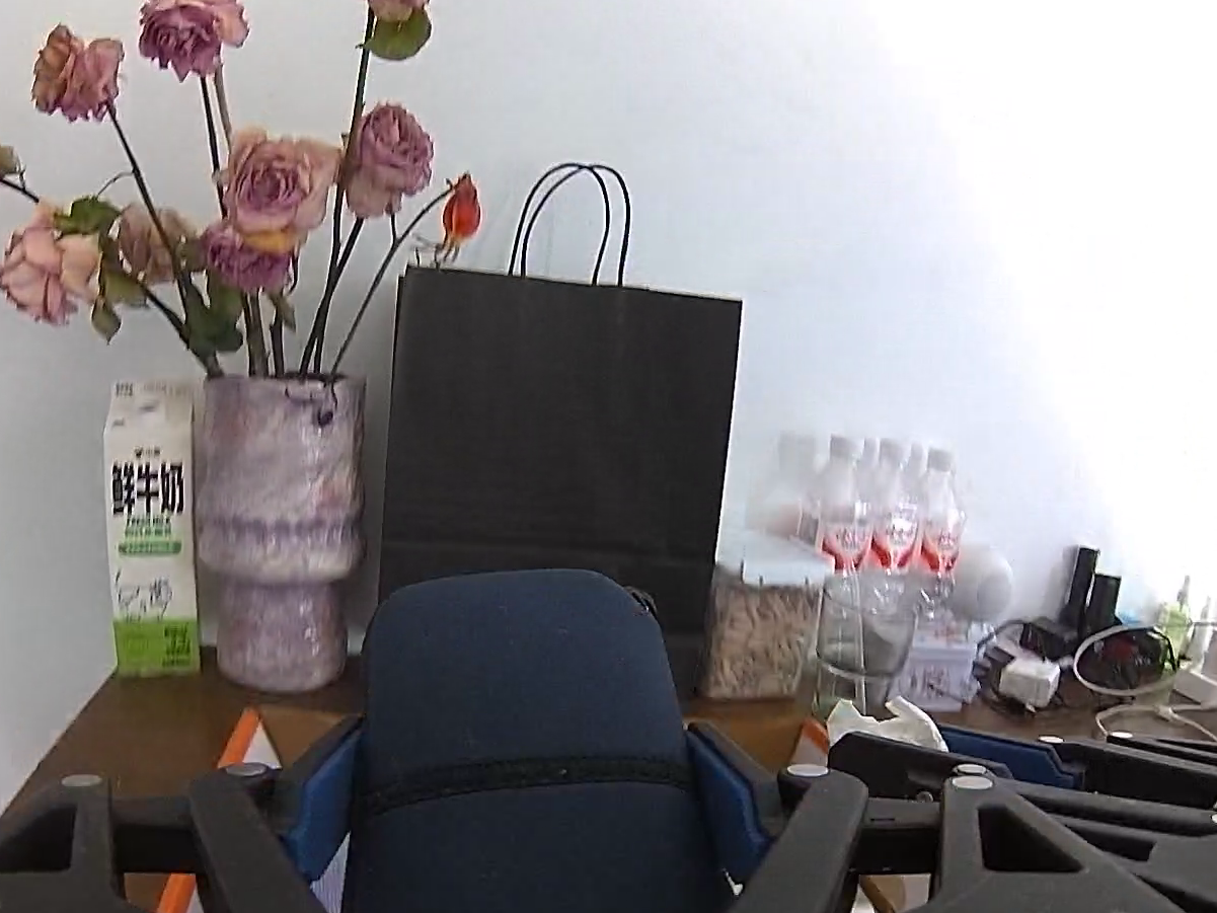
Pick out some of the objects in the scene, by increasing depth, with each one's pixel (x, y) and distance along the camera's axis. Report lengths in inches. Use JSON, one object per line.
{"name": "dried pink rose", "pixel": [75, 78], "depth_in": 13.6}
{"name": "dried pink rose", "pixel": [277, 191], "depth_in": 15.1}
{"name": "dried pink rose", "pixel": [228, 255], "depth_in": 15.6}
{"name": "dried pink rose", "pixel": [392, 155], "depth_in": 16.1}
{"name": "dried pink rose", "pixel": [143, 253], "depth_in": 18.6}
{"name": "purple ceramic vase", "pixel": [279, 506], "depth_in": 20.3}
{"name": "milk carton", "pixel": [148, 431], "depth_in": 20.4}
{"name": "black paper bag", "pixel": [536, 423], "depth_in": 21.6}
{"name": "clear drinking glass", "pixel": [867, 622], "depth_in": 24.0}
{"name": "white power adapter", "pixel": [1033, 682], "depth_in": 24.3}
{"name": "clear plastic bottle", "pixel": [844, 532], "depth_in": 25.8}
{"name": "clear plastic bottle", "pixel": [895, 507], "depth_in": 26.5}
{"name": "clear plastic bottle", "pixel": [942, 517], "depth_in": 26.8}
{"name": "clear plastic bottle", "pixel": [784, 505], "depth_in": 27.4}

